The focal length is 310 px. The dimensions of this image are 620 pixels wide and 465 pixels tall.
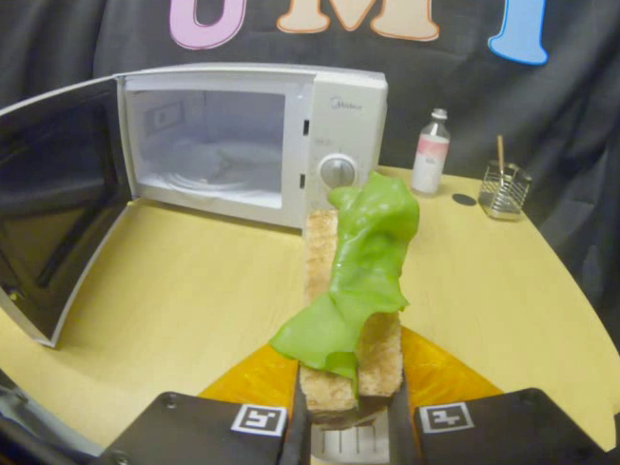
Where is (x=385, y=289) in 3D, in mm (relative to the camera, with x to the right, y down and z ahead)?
(26, 24, 104)

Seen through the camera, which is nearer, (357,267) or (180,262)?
(357,267)

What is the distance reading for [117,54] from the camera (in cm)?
62.1

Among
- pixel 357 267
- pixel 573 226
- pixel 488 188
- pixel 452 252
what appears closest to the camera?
pixel 357 267

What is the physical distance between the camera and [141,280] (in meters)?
0.35

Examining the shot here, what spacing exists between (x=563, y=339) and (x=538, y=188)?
57.3cm

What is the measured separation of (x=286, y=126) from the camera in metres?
0.37

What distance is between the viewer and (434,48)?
0.49 m

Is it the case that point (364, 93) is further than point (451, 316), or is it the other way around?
point (451, 316)

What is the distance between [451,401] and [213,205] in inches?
17.86

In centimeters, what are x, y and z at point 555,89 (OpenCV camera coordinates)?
(57.3, -36.5, 45.7)

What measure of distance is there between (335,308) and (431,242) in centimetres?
40.9

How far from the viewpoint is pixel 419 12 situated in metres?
0.44

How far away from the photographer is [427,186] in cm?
59.4

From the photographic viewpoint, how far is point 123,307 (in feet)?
1.01

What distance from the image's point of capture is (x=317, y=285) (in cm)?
12.6

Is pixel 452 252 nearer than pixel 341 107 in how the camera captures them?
No

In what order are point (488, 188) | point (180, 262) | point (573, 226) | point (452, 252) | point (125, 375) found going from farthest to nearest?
point (573, 226) > point (488, 188) > point (452, 252) > point (180, 262) > point (125, 375)

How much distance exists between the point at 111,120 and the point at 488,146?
789 millimetres

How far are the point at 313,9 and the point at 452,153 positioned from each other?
507mm

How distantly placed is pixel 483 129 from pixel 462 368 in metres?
0.69

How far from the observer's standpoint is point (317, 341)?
0.319 ft

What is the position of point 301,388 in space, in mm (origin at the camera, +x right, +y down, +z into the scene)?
(-4, 62, 93)
